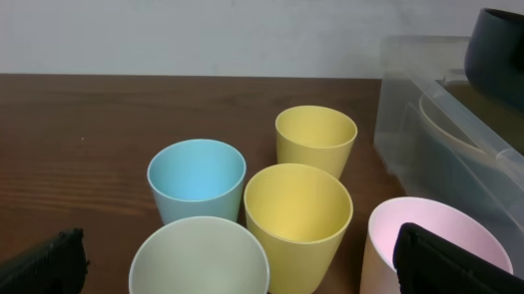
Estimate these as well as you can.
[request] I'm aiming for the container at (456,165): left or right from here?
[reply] Right
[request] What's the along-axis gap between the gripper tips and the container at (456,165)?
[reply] 137mm
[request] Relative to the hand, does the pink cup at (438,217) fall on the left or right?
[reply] Right
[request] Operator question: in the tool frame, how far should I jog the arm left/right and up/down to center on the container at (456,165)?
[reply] 171mm right, 61mm down
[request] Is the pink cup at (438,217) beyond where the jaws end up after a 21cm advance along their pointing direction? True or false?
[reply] False
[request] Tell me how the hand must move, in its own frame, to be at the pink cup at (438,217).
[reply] 142mm right, 81mm down, 102mm forward
